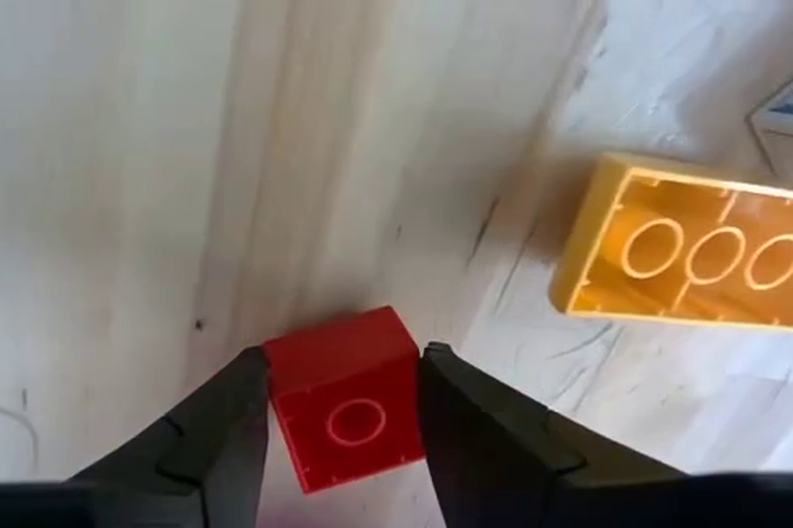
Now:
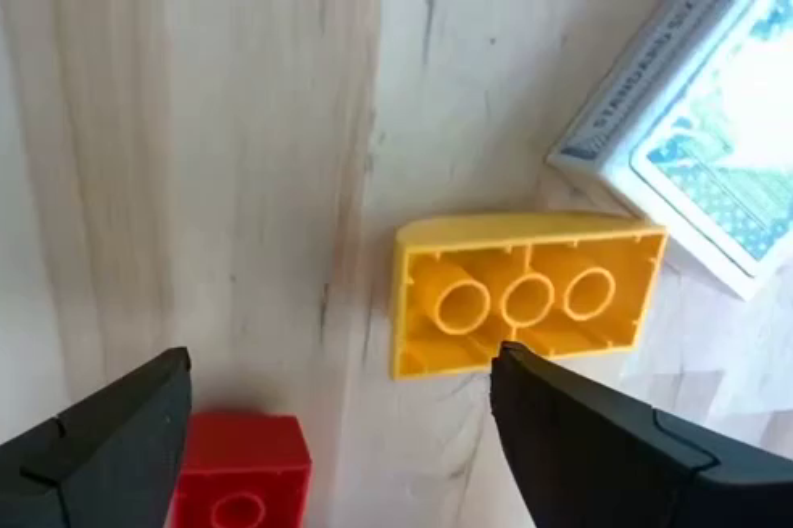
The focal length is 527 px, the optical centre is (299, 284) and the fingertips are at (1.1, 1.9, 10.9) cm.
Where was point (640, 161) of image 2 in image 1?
out of view
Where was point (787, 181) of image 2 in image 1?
out of view
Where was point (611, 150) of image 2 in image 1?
out of view
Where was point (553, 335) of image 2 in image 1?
[721, 301]
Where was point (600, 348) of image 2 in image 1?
[765, 324]
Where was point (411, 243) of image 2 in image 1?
[632, 165]
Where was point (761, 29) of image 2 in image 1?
out of view
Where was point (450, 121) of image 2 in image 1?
[675, 50]
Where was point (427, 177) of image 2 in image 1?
[632, 109]
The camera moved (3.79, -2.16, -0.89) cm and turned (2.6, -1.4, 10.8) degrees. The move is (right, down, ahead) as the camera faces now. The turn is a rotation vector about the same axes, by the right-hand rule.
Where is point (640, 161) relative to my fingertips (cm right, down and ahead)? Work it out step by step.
Same point in image 1: out of view, so can't triangulate
Estimated depth ≈ 11.1 cm
Right of the camera = (x - centre x) · depth / focal length = (640 - 299) · 11.1 / 527 = 7.2 cm
Down from the camera = (y - centre y) · depth / focal length = (161 - 284) · 11.1 / 527 = -2.6 cm
From the fingertips = (right, down, depth) - fingertips = (7.2, -2.6, 11.1) - (1.1, 1.9, 10.9) = (6.1, -4.5, 0.2) cm
Between the fingers? no
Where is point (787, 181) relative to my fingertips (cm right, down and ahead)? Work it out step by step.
Same point in image 1: out of view, so can't triangulate
Estimated depth ≈ 12.1 cm
Right of the camera ≈ 11.4 cm
Down from the camera ≈ -2.4 cm
From the fingertips = (right, down, depth) - fingertips = (11.4, -2.4, 12.1) - (1.1, 1.9, 10.9) = (10.3, -4.3, 1.2) cm
Between the fingers? no
